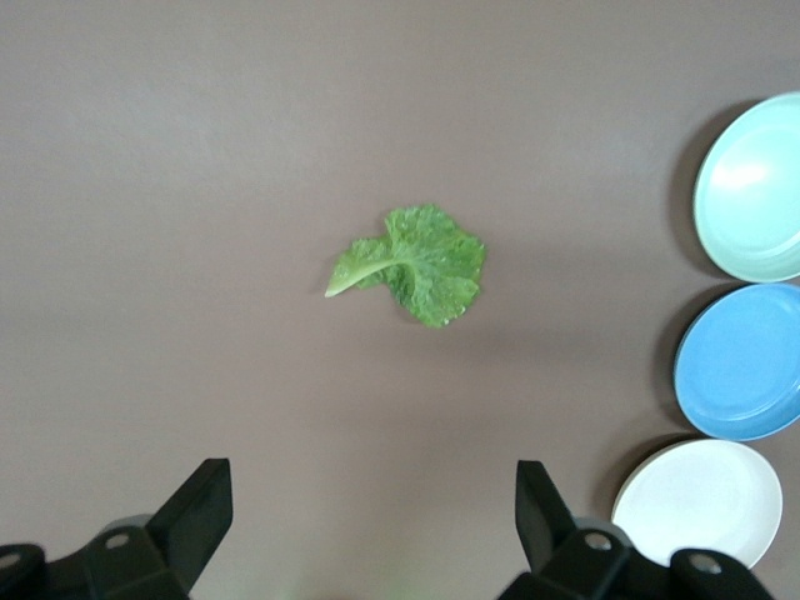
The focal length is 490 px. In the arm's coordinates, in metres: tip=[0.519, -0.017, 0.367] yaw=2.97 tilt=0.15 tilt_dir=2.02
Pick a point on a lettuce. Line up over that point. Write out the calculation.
Lettuce: at (429, 261)
Where the gripper would land: (364, 292)
Offset right in the image: about 0.069 m
Offset up in the image: about 0.033 m
Image right, in the arm's axes = (cos(yaw), sin(yaw)) = (cos(2.97), sin(2.97)) = (-0.985, 0.171)
Image up, in the arm's axes = (-sin(yaw), cos(yaw)) = (-0.171, -0.985)
Move = offset right * image right + offset up * image up = 0.069 * (-0.985, 0.171) + 0.033 * (-0.171, -0.985) = (-0.074, -0.021) m
New position = tip + move = (0.519, -0.017) + (-0.074, -0.021) = (0.445, -0.038) m
Distance to move = sqrt((-0.074)^2 + (-0.021)^2) = 0.077 m
Lined up already (within 0.02 m)? 0.077 >= 0.02, so no
